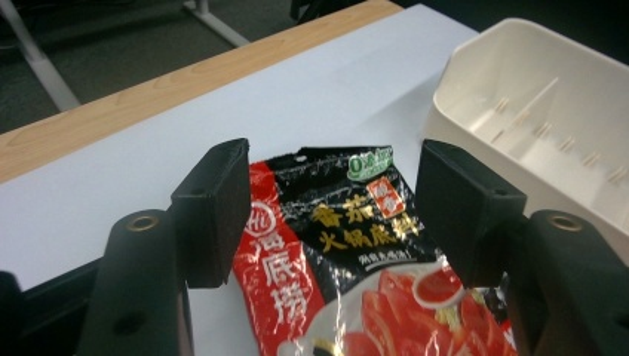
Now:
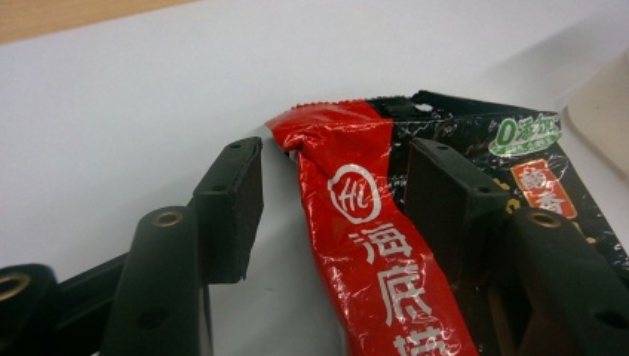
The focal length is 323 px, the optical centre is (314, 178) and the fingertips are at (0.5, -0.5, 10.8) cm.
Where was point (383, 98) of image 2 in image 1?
[276, 157]
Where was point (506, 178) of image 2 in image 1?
[363, 192]
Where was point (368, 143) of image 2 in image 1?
[261, 188]
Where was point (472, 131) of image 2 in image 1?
[330, 168]
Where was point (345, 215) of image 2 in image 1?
[249, 232]
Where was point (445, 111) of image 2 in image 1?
[315, 159]
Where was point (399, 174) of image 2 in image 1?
[294, 199]
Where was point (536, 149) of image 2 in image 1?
[379, 171]
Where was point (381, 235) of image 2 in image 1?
[268, 239]
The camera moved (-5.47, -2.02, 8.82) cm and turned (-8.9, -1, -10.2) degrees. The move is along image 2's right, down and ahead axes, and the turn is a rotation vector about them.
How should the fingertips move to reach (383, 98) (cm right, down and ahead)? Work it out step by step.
Match in image 1: (276, 157)
Lens distortion: small
With the camera's turn undone = (276, 157) rotated by (8.9, 1, 10.2) degrees = (290, 100)
Parallax in x = 290 - 383 = -93 px
Pixels from centre = 290 - 314 = -24 px
Depth = (focal length · move right - pixels from centre · move ahead) / parallax = (323 · (-5.47) - (-24) · 8.82) / (-93) = (-1766.81 - (-211.68)) / (-93) = -1555.13 / (-93) = 16.7 cm
Right of the camera = (x - centre x) · depth / focal length = (383 - 314) · 16.7 / 323 = 3.6 cm
Down from the camera = (y - centre y) · depth / focal length = (98 - 178) · 16.7 / 323 = -4.1 cm
From the fingertips = (right, down, depth) - fingertips = (3.6, -4.1, 16.7) - (0.5, -0.5, 10.8) = (3.1, -3.6, 5.9) cm
If I closed now, would that point be between the fingertips? no
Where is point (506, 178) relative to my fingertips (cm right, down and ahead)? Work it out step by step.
Match in image 1: (363, 192)
Lens distortion: small
With the camera's turn undone = (363, 192) rotated by (8.9, 1, 10.2) degrees = (370, 151)
Parallax in x = 370 - 506 = -136 px
Pixels from centre = 370 - 314 = 56 px
Depth = (focal length · move right - pixels from centre · move ahead) / parallax = (323 · (-5.47) - 56 · 8.82) / (-136) = (-1766.81 - 493.92) / (-136) = -2260.73 / (-136) = 16.6 cm
Right of the camera = (x - centre x) · depth / focal length = (506 - 314) · 16.6 / 323 = 9.9 cm
Down from the camera = (y - centre y) · depth / focal length = (178 - 178) · 16.6 / 323 = 0.0 cm
From the fingertips = (right, down, depth) - fingertips = (9.9, 0.0, 16.6) - (0.5, -0.5, 10.8) = (9.4, 0.5, 5.8) cm
If I closed now, would that point be between the fingertips? no
